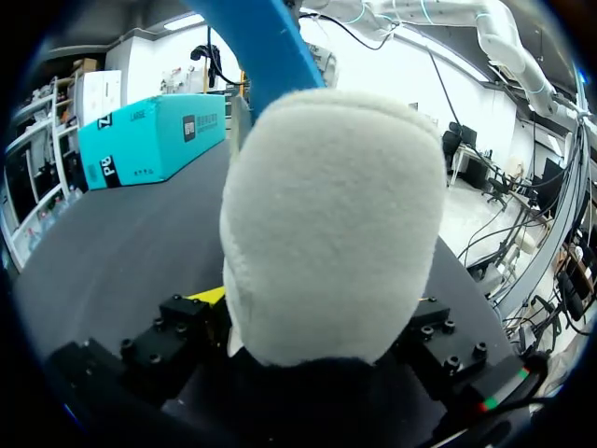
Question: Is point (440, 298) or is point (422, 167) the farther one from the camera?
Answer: Point (440, 298).

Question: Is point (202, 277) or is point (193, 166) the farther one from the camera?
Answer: Point (193, 166).

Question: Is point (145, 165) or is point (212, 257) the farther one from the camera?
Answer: Point (145, 165).

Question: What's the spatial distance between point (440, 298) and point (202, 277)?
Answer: 19.6 cm.

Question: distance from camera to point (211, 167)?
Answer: 34.7 cm.

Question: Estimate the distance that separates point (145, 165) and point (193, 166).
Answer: 11.0 cm.

